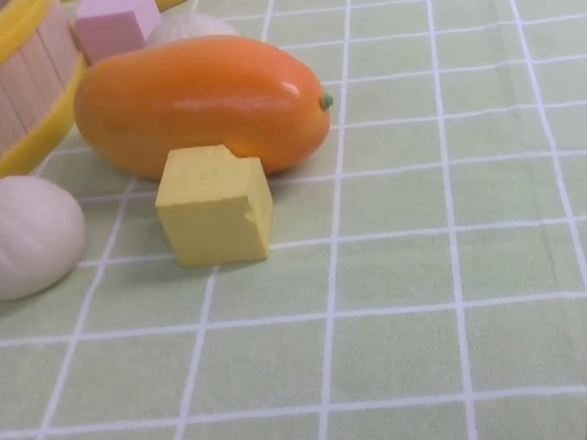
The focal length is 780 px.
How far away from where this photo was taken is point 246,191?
293mm

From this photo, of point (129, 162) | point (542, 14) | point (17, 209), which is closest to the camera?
point (17, 209)

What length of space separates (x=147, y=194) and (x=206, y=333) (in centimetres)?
9.2

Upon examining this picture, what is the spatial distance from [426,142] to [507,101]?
0.156ft

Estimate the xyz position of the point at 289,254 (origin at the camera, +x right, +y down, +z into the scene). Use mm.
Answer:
(-1, 14, 314)

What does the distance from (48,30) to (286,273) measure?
0.598 ft

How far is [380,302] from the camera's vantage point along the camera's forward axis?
28.5 cm

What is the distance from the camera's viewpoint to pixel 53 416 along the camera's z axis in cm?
28.0

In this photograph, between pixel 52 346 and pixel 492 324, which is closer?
pixel 492 324

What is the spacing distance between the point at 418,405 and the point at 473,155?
0.128 metres

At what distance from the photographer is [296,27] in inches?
17.60

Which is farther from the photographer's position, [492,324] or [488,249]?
[488,249]

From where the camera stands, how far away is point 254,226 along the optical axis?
30.1 cm

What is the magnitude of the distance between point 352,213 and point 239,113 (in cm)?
6.1

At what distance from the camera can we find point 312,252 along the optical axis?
312 millimetres

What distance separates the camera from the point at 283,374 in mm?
271

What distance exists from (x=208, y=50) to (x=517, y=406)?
18.8 cm

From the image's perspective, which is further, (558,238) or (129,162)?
(129,162)

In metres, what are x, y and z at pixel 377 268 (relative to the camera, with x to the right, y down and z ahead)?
(0.032, 0.019, 0.297)

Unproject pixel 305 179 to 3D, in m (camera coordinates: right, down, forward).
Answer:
(0.005, -0.018, 0.346)

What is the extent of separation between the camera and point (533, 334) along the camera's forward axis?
260 millimetres

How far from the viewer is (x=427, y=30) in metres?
0.418

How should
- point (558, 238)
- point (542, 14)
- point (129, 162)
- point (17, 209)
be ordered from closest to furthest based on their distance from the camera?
point (558, 238), point (17, 209), point (129, 162), point (542, 14)
